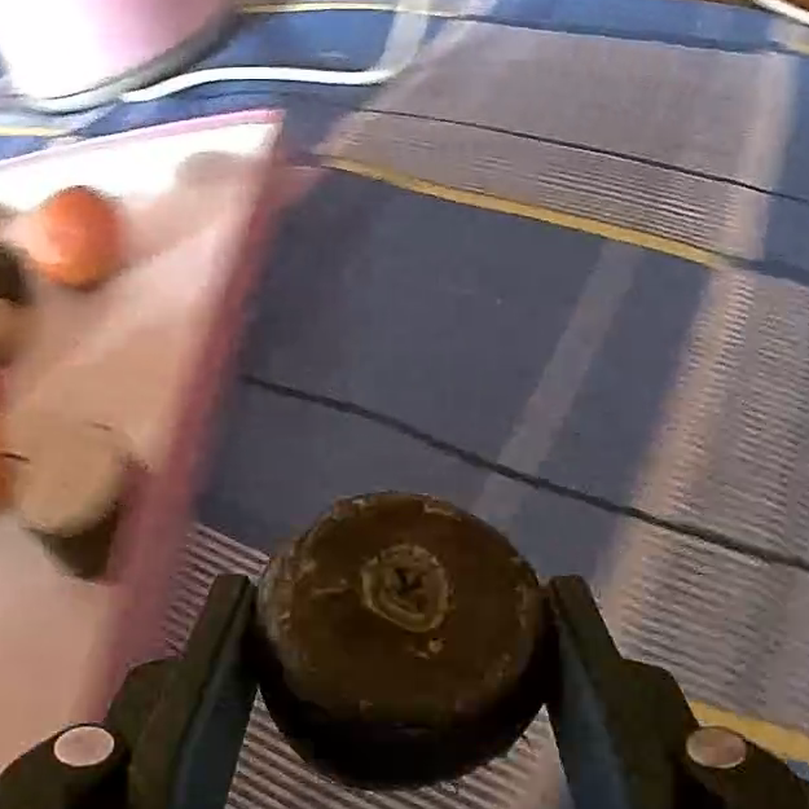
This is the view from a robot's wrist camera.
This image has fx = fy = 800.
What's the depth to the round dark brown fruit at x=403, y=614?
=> approx. 99 millimetres
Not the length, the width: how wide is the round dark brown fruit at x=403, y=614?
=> approx. 38 millimetres
